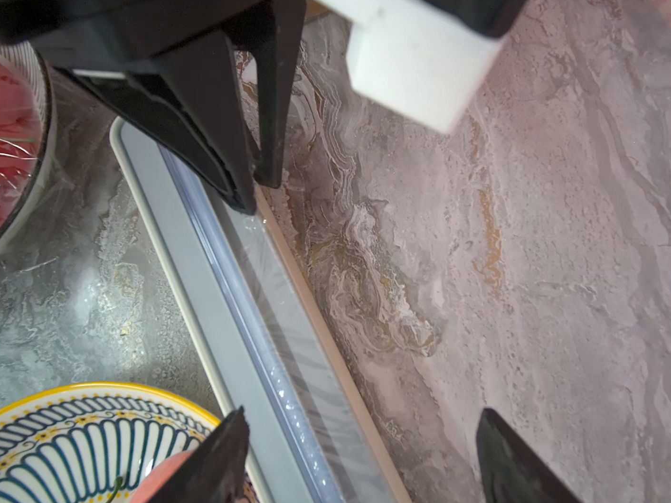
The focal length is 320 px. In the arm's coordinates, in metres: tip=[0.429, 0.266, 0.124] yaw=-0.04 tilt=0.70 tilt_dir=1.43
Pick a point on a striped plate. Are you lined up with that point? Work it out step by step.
Striped plate: pixel (23, 478)
Spot straight below the gripper: (350, 395)
Error right in the picture ≈ -0.172 m
Error up in the picture ≈ -0.048 m
Picture right, in the arm's axes = (cos(yaw), sin(yaw)) = (cos(-0.04), sin(-0.04)) = (0.999, -0.040)
Picture up, in the arm's axes = (-sin(yaw), cos(yaw)) = (0.040, 0.999)
Move = error right · picture right + error up · picture up = -0.172 · (0.999, -0.040) + (-0.048) · (0.040, 0.999) = (-0.174, -0.041) m
Target = tip + move = (0.429, 0.266) + (-0.174, -0.041) = (0.255, 0.225) m
Distance to move = √((-0.174)² + (-0.041)²) = 0.179 m
Lined up (within 0.02 m)? 0.179 ≥ 0.02, so no
